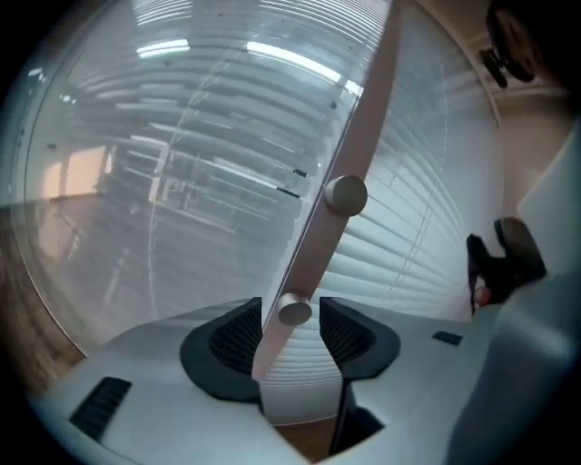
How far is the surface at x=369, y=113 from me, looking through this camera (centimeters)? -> About 8.8cm from the camera.
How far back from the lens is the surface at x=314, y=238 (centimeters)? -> Its depth is about 10.2cm.
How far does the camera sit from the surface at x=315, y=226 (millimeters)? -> It's about 101mm away.
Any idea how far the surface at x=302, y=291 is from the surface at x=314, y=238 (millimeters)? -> roughly 44mm
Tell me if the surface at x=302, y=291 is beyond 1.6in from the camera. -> Yes
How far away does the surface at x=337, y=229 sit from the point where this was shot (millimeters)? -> Estimated at 103mm.
